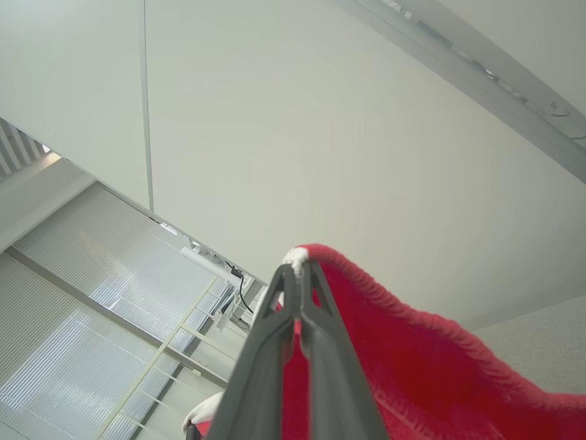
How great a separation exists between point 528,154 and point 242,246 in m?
0.870

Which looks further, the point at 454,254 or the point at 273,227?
the point at 273,227

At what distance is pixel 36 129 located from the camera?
1.190 metres

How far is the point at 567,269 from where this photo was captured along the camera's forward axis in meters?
0.599

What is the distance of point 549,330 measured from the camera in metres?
0.401

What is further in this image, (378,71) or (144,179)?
(144,179)

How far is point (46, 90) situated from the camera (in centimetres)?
99.5

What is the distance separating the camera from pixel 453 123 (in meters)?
0.531

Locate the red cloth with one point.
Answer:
[394,361]

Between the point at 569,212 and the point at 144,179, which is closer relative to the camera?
the point at 569,212

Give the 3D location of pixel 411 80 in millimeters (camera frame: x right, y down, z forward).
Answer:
(206, -243, 517)

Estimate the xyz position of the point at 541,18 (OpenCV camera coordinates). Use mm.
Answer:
(339, -275, 389)

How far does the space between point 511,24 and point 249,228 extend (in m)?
0.820

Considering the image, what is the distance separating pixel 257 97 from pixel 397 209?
414mm

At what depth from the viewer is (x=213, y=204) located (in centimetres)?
103.2

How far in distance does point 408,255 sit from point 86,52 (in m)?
1.024

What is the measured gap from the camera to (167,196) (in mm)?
1139

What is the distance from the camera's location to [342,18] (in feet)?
1.644
